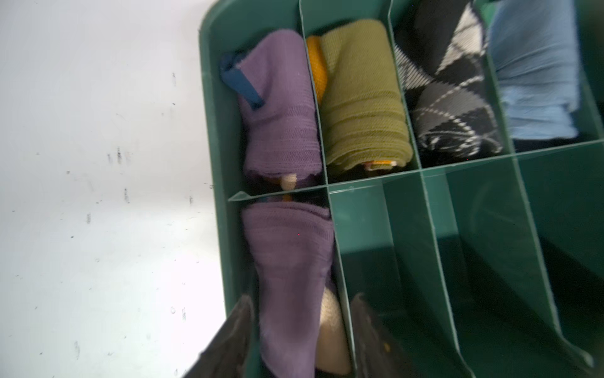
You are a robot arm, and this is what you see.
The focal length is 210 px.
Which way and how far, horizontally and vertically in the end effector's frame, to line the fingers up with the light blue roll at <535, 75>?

0.144 m right / 0.086 m up

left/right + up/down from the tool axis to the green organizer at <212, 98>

0.047 m left / 0.076 m up

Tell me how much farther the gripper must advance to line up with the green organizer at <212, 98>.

0.065 m

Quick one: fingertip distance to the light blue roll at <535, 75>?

0.186 m

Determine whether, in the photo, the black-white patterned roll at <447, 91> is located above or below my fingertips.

above

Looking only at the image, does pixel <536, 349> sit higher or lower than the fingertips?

lower

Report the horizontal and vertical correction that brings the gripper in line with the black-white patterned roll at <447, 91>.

0.086 m right / 0.078 m up

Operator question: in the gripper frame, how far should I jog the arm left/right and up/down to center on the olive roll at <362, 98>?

0.038 m right / 0.075 m up

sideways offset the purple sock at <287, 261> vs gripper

0.006 m left

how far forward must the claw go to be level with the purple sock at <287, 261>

0.022 m

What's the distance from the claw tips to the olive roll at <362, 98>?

0.110 m

